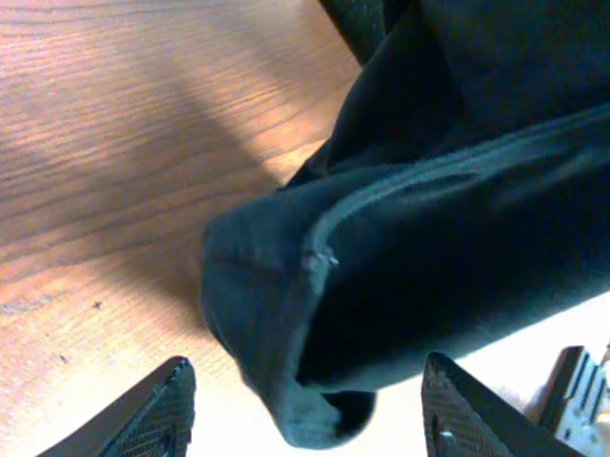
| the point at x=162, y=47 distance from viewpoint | 38 centimeters |
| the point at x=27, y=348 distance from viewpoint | 25 centimeters |
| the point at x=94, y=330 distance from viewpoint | 27 centimeters |
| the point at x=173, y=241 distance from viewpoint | 32 centimeters |
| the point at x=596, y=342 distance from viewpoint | 61 centimeters |
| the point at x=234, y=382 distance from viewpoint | 31 centimeters |
